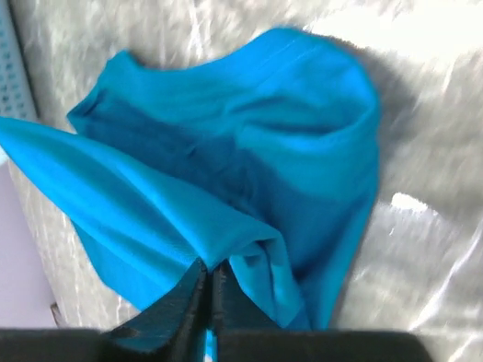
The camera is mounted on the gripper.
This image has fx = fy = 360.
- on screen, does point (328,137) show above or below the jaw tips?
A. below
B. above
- B
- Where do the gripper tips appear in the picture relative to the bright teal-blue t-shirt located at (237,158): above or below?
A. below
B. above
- A
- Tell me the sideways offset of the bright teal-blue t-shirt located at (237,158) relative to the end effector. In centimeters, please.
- Right by 1.2 centimeters.
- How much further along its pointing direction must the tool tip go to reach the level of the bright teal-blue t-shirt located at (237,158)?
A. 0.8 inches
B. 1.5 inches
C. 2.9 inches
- C
